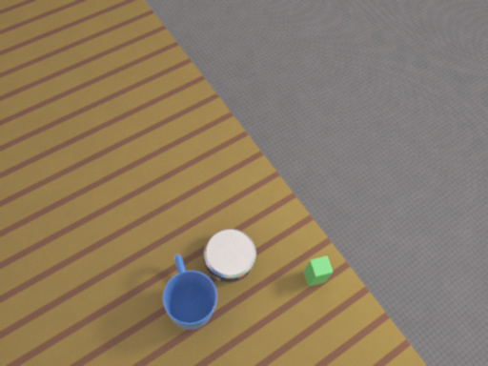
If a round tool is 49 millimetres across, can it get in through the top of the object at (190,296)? Yes
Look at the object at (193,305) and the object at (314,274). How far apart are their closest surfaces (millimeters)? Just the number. 157
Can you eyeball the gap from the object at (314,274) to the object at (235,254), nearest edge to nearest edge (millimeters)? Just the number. 85
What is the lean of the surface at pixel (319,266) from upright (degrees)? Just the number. 90
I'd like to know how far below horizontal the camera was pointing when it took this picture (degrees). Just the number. 63
